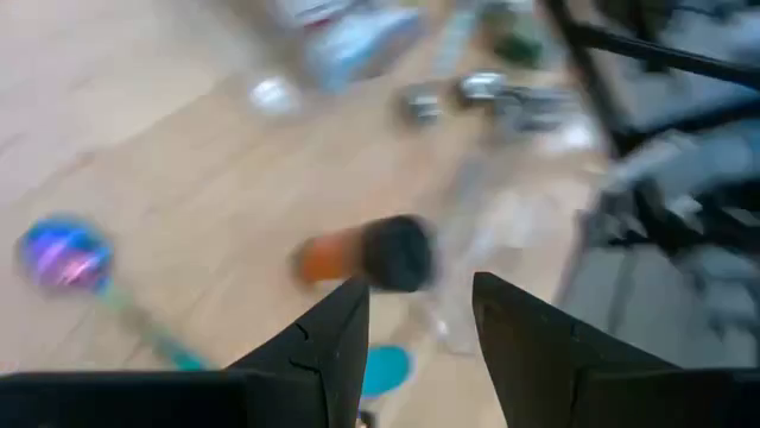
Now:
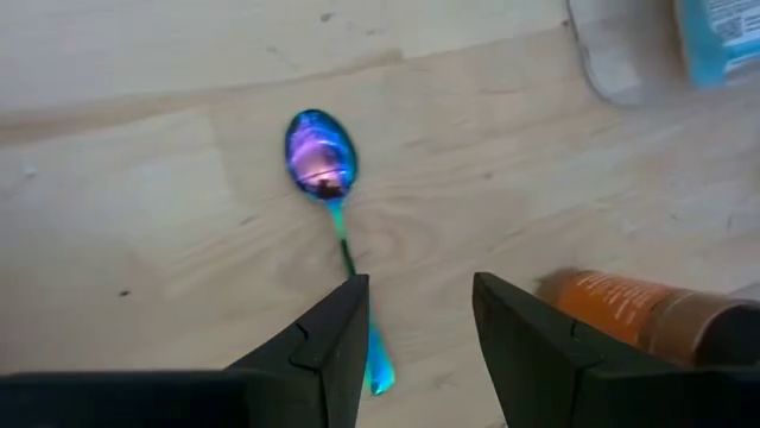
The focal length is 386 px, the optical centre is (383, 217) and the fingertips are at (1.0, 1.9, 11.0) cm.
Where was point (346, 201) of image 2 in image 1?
[113, 275]
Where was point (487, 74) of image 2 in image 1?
[184, 135]
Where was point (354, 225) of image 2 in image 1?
[135, 287]
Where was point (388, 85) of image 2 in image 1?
[104, 172]
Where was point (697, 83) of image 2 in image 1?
[333, 90]
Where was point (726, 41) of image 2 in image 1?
[336, 56]
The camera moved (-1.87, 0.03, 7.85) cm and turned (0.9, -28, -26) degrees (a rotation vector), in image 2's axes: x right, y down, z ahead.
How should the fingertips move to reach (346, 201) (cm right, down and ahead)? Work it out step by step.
Same point in image 1: (113, 275)
Lens distortion: small, but the shift is too small to rely on once the turn is undone
Depth: about 17.5 cm
Right of the camera = (x - centre x) * depth / focal length = (346 - 383) * 17.5 / 386 = -1.7 cm
Down from the camera = (y - centre y) * depth / focal length = (201 - 217) * 17.5 / 386 = -0.7 cm
Offset = (right, down, depth) - fingertips = (-1.7, -0.7, 17.5) - (1.0, 1.9, 11.0) = (-2.7, -2.6, 6.5) cm
Would closing now pinch that exact spot? no
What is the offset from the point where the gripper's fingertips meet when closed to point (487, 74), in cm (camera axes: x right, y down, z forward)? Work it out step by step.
Same point in image 1: (184, 135)
Lens distortion: small
Corrected for the turn = (184, 135) rotated by (-0.9, 28, 26) degrees = (430, 117)
Parallax in x = 430 - 487 = -57 px
Pixels from centre = 430 - 383 = 47 px
Depth = (focal length * move right - pixels from centre * move ahead) / parallax = (386 * (-1.87) - 47 * 7.85) / (-57) = (-721.82 - 368.95) / (-57) = -1090.77 / (-57) = 19.1 cm
Right of the camera = (x - centre x) * depth / focal length = (487 - 383) * 19.1 / 386 = 5.1 cm
Down from the camera = (y - centre y) * depth / focal length = (74 - 217) * 19.1 / 386 = -7.1 cm
Offset = (right, down, depth) - fingertips = (5.1, -7.1, 19.1) - (1.0, 1.9, 11.0) = (4.1, -9.0, 8.1) cm
Would closing now pinch that exact spot? no
